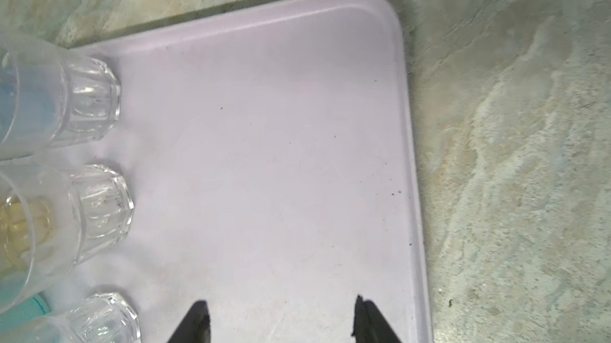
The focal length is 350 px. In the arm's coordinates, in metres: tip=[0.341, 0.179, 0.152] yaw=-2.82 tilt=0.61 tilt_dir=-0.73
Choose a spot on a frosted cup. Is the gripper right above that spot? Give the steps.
Frosted cup: at (59, 213)
Going straight down, the gripper lands at: (347, 215)
Error right in the picture ~ -0.171 m
Error up in the picture ~ 0.003 m
Picture right, in the arm's axes = (cos(yaw), sin(yaw)) = (cos(-2.82), sin(-2.82)) = (-0.949, -0.316)
Picture up, in the arm's axes = (-sin(yaw), cos(yaw)) = (0.316, -0.949)
Move = error right * picture right + error up * picture up = -0.171 * (-0.949, -0.316) + 0.003 * (0.316, -0.949) = (0.163, 0.051) m
New position = tip + move = (0.341, 0.179) + (0.163, 0.051) = (0.504, 0.230) m
Distance to move = sqrt(0.163**2 + 0.051**2) = 0.171 m
Lined up (within 0.02 m)? 0.171 >= 0.02, so no
